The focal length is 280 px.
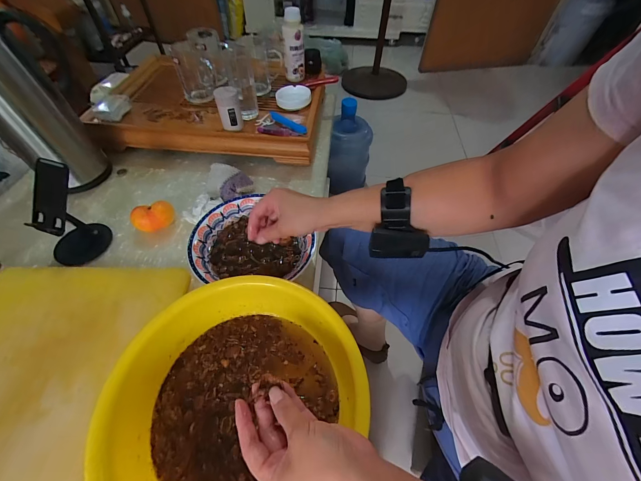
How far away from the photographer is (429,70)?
6.667 feet

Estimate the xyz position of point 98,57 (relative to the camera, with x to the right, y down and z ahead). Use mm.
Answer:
(-959, -789, 1218)

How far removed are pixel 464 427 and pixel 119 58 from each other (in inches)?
73.87

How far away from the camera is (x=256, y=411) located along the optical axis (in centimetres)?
28.3

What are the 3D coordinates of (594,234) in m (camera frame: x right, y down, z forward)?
(0.181, -0.004, 0.187)

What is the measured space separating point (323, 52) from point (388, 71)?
0.480 metres

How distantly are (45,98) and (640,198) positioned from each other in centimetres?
83.1

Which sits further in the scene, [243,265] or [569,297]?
[243,265]

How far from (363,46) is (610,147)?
2650mm

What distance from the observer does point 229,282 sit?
378 mm

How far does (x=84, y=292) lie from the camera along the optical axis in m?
0.449

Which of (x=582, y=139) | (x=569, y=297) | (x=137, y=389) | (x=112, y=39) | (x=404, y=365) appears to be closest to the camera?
(x=569, y=297)

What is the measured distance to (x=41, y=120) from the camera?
53.7cm

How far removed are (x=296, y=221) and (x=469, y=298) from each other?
0.272 metres

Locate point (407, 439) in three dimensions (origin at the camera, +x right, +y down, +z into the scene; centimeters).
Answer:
(21.6, 49.9, 70.7)

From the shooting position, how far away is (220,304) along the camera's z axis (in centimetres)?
39.0

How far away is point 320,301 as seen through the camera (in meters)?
0.362

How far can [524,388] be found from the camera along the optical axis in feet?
0.771

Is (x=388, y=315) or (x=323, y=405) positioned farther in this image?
(x=388, y=315)

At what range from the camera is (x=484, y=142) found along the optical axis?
1629 mm

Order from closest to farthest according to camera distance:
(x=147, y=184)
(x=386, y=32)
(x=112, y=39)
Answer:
(x=147, y=184) < (x=112, y=39) < (x=386, y=32)

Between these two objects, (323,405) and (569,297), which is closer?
(569,297)

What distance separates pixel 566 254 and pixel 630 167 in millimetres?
65
